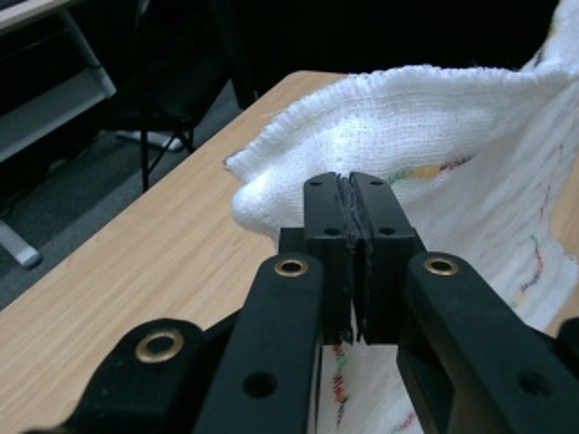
camera range to the spot at (180,268) - 41.4 cm
depth at the spot at (47,358) - 37.2 cm
camera depth of the spot at (505,219) - 17.9 cm
far object the spot at (380,188) vs the spot at (20,283) - the spot at (20,283)
distance camera to the spot at (91,185) - 192.4 cm
spatial distance the spot at (181,391) to the spot at (91,185) - 209.1 cm
